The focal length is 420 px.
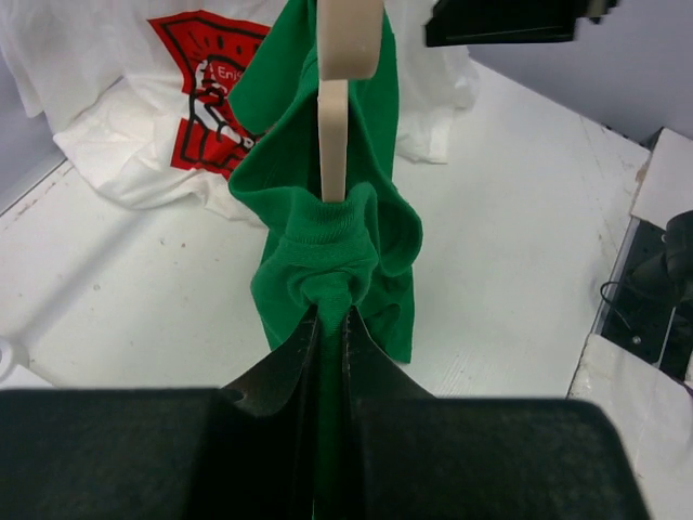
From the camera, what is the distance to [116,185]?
526 mm

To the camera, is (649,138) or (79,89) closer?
(79,89)

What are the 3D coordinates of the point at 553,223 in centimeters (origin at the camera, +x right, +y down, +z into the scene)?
(28.5, -5.6, 59.7)

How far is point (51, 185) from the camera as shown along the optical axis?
54.3 cm

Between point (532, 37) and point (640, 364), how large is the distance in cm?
46.0

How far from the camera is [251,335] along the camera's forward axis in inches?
19.38

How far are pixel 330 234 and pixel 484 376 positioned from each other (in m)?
0.423

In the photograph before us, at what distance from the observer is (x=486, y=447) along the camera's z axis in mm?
33

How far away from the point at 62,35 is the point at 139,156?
0.493 feet

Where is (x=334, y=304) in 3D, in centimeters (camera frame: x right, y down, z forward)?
(-0.6, 1.3, 12.9)

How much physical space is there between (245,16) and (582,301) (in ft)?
1.765

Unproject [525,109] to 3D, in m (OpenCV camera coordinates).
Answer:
(0.279, -0.248, 0.679)

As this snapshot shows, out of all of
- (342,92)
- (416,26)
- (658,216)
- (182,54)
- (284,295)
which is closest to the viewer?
(342,92)

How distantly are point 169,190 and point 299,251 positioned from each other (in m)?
0.460

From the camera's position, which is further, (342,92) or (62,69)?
(62,69)

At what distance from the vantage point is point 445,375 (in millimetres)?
496

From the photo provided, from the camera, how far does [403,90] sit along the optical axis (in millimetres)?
549

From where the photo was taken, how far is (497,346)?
51.6cm

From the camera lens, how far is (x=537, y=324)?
1.746 ft

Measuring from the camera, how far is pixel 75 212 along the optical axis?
531 millimetres

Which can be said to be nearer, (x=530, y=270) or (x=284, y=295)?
(x=284, y=295)

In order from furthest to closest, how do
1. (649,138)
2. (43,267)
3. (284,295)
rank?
(649,138)
(43,267)
(284,295)

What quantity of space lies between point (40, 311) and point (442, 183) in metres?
0.530
